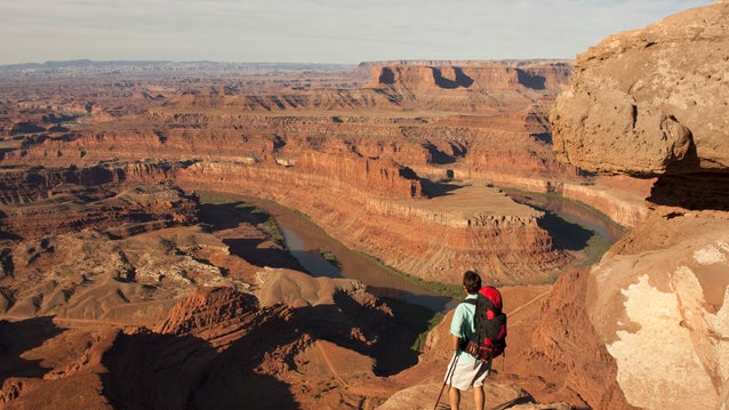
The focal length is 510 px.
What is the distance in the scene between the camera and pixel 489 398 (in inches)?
418

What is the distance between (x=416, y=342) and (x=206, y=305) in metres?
12.7

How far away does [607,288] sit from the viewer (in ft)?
25.4

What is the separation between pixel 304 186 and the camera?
6647cm

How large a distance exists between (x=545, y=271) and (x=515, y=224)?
189 inches

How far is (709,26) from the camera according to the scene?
5929 millimetres

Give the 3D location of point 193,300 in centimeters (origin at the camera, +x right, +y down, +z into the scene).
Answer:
(-851, 480, 2533)

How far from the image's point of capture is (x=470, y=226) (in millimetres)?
44165

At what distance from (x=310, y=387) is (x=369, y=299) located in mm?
11914

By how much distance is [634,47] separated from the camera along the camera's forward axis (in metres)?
6.51

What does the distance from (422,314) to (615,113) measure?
3036 cm

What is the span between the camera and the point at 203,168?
7915 cm

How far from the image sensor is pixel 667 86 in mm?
6121

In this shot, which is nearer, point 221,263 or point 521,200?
point 221,263

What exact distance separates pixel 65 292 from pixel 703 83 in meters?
36.9

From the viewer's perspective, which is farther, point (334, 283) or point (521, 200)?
point (521, 200)

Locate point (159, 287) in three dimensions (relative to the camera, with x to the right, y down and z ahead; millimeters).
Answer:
(-13898, 5591, 34470)

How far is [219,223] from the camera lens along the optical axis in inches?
2231

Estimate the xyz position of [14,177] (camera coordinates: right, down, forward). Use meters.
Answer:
(-41.71, -3.23, 60.94)

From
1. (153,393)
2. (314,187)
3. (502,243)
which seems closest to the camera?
(153,393)

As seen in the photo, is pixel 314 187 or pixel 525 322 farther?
pixel 314 187

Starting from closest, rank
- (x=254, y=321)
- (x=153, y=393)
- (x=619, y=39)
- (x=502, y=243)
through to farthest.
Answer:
(x=619, y=39) → (x=153, y=393) → (x=254, y=321) → (x=502, y=243)

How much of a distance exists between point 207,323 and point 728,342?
22.4m
